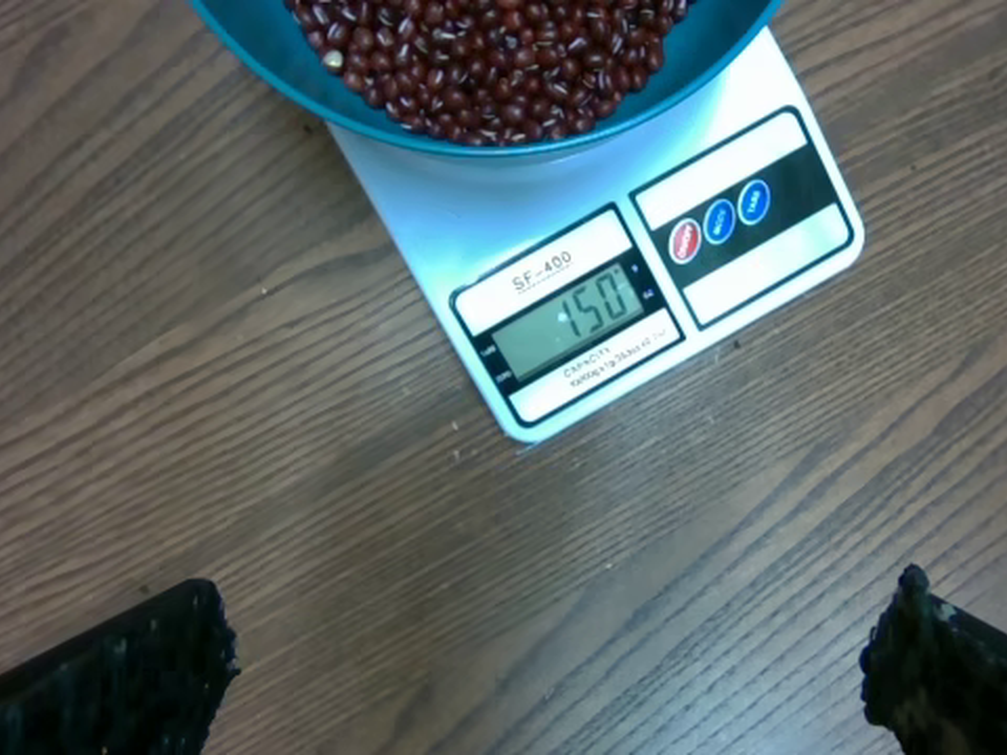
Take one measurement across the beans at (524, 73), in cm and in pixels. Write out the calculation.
True size ≈ 10.0 cm
Edge pixels: (328, 73), (657, 73)
Size in the image = 657 − 328 = 329 px
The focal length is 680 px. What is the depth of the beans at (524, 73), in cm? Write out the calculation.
Depth = focal length × true size / size in the image = 680 × 10.0 / 329 = 20.7 cm
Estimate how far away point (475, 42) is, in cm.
20.0
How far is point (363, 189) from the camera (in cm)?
25.4
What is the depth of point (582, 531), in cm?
26.1
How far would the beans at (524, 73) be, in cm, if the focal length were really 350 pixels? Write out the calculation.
Depth = focal length × true size / size in the image = 350 × 10.0 / 329 = 10.6 cm
